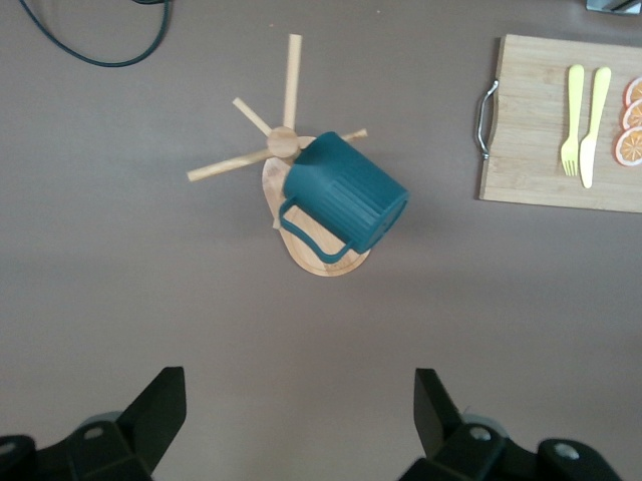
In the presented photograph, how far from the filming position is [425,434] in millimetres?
133

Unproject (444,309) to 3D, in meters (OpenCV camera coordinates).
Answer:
(0.197, 0.105, 0.634)

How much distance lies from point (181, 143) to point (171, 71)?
0.103 metres

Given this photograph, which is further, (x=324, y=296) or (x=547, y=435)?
(x=547, y=435)

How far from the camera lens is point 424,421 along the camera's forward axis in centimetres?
13.4

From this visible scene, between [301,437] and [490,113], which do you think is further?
[301,437]

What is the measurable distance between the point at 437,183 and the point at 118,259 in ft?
1.670

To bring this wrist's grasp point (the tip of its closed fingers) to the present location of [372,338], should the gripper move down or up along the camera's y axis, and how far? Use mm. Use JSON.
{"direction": "down", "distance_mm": 91}

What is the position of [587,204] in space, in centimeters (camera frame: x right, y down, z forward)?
(41.0, -6.2, 60.1)

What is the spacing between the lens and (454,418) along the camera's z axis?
11.5 cm

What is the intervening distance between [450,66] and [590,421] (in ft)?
2.125

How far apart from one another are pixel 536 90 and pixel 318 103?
32.2 centimetres

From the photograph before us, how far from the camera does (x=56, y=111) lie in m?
0.564

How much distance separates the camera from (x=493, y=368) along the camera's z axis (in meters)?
0.654

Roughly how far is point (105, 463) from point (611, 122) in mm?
728

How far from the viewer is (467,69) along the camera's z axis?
57.8 centimetres

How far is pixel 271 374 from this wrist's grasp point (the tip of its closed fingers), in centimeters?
50.5

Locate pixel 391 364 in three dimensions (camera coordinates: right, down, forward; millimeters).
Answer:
(112, 199, 645)

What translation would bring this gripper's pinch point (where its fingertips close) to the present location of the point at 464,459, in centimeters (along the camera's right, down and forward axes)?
(4.5, -0.9, -7.0)

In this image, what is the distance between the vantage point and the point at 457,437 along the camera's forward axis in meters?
0.105

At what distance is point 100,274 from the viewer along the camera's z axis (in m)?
0.603

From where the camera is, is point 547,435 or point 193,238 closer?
point 193,238

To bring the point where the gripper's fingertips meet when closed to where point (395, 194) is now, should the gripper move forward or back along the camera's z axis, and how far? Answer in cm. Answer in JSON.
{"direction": "forward", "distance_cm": 18.9}

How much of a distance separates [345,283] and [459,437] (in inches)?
20.34

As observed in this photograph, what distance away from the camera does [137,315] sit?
616 millimetres
